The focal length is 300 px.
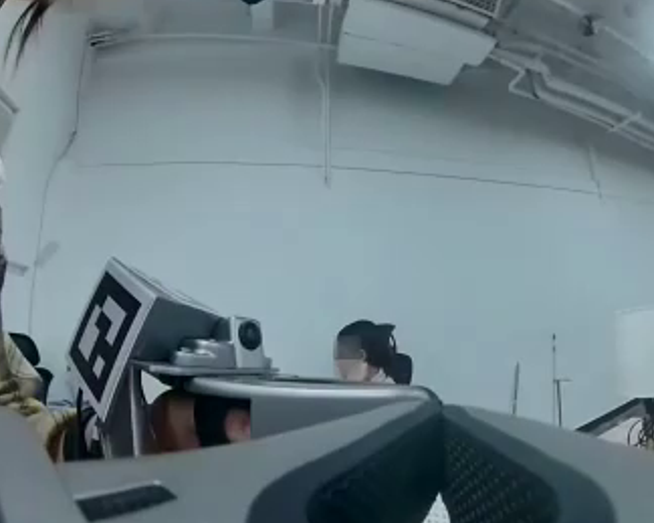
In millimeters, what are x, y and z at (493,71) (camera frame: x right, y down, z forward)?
(1377, -1742, 2144)

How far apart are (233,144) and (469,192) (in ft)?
5.171

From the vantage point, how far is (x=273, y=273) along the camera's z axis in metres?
1.757

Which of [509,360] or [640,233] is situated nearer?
[509,360]

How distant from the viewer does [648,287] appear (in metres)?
1.840

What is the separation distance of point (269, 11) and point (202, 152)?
103.6cm

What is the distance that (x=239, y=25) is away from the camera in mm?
1968

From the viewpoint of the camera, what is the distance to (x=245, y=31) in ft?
6.421

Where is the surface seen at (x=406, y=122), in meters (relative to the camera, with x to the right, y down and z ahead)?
(0.513, -0.987, 1.973)

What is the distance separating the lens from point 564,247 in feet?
6.126

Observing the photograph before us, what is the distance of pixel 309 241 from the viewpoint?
1795 mm

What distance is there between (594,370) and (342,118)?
270.2 cm

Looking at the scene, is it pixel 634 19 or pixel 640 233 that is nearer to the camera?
pixel 634 19

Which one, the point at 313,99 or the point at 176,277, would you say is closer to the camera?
the point at 176,277

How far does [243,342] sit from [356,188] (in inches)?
69.32

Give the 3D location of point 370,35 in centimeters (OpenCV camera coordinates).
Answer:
(17.0, -136.3, 158.5)

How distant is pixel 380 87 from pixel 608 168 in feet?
7.986

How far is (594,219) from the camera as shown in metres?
1.937

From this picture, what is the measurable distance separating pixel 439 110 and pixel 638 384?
86.24 inches

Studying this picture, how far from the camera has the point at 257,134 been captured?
1898 millimetres

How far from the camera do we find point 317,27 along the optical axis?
1871mm
